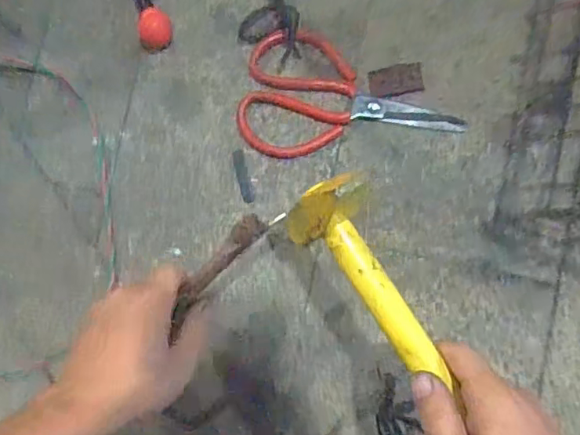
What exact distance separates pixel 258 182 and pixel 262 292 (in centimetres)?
9.8

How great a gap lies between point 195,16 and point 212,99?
3.20 inches

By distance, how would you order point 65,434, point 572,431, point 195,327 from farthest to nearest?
point 572,431 > point 195,327 > point 65,434

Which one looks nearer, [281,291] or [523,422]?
[523,422]

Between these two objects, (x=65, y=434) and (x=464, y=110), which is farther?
(x=464, y=110)

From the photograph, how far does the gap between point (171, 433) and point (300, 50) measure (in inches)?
14.02

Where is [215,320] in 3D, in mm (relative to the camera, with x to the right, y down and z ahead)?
(-66, 91, 481)

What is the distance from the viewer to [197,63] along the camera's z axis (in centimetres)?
50.6

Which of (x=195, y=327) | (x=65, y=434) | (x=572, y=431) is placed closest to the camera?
(x=65, y=434)

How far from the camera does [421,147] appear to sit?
1.619 feet

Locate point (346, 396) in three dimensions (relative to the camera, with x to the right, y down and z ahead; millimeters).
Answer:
(47, 152, 472)

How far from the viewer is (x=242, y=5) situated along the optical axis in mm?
509

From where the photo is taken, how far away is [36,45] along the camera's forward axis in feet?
1.677

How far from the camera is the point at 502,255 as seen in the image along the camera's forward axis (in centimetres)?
48.2

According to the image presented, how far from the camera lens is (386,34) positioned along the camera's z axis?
1.650 feet

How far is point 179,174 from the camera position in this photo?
49.8 centimetres

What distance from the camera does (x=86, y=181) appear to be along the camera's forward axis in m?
0.499

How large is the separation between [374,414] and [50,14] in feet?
1.542

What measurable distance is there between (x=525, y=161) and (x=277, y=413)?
0.984 ft

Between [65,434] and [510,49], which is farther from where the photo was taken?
[510,49]

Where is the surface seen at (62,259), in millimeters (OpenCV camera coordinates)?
(-211, 38, 493)

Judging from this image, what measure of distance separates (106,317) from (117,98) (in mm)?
240

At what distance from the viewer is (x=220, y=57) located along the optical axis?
0.505 metres
